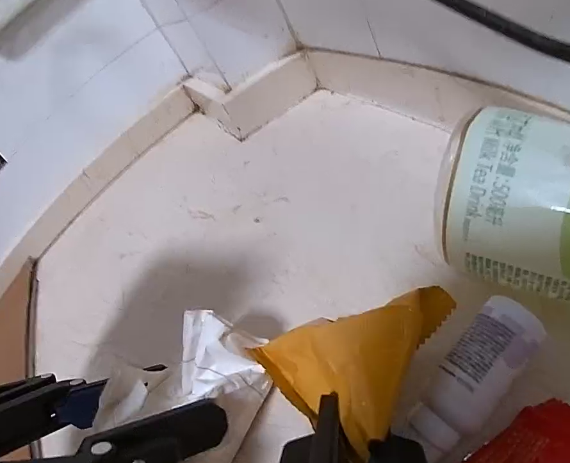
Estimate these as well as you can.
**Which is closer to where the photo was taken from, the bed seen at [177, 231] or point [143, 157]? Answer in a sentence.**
I'd need a view that shows the bed, and this one doesn't.

**Where in the image can you see the yellow wrapper?**
[349, 357]

**Between point [282, 178] and point [81, 252], which is further from where the shot was taken? Answer in a sentence.**
Point [81, 252] is the more distant one.

**Distance of point [429, 102] from the lens, in cm? Roughly is fine. Tell me briefly.**
Depth: 22 centimeters.

